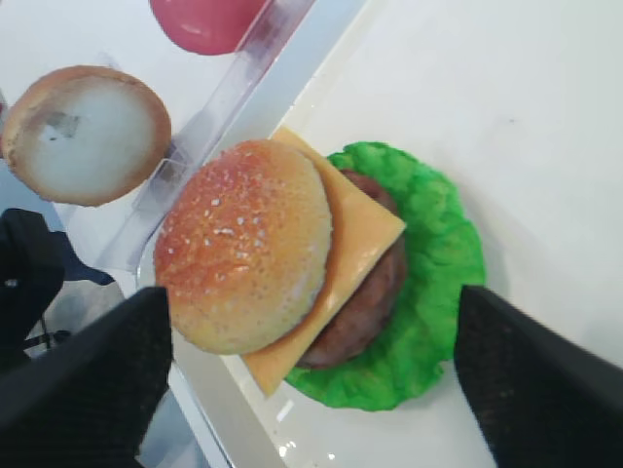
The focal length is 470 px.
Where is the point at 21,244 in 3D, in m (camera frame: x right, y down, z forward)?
(-0.257, 0.022, 0.422)

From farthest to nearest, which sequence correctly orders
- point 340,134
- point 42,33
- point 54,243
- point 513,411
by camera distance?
point 42,33 > point 54,243 > point 340,134 > point 513,411

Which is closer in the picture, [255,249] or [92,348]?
[92,348]

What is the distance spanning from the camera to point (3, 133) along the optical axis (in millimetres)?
267

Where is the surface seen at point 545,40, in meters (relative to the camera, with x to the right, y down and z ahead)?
(0.101, -0.078, 0.210)

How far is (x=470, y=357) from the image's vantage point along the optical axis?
113mm

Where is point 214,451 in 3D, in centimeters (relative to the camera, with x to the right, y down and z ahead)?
(-5.7, 13.2, 27.2)

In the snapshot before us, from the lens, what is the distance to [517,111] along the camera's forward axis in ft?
0.69

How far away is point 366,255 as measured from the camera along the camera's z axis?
183 millimetres

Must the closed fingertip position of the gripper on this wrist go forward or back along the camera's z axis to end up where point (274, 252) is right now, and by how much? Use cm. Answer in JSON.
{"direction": "forward", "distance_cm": 4.9}

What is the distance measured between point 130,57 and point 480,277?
33.7 centimetres

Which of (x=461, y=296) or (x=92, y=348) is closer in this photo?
(x=92, y=348)

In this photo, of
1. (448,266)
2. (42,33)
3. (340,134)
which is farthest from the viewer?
(42,33)

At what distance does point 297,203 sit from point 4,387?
115 millimetres

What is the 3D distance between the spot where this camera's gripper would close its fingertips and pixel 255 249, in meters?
0.06

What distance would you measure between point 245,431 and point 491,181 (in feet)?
0.58

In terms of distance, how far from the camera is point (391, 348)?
0.20 m

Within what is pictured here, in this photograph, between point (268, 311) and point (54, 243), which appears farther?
point (54, 243)

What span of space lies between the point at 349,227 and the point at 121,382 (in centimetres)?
11.1

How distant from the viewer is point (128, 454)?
0.10 meters

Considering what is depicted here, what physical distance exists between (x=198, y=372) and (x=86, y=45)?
0.33 metres

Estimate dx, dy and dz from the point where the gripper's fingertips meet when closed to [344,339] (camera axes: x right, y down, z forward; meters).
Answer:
(0.012, 0.022, 0.064)

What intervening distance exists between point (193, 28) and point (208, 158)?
7.3 centimetres

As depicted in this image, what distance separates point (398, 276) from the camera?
18.6 cm

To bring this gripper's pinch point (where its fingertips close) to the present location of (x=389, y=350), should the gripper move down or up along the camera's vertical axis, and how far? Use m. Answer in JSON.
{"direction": "down", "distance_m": 0.030}

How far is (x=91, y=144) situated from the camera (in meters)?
0.29

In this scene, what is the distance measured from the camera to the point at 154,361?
0.363 feet
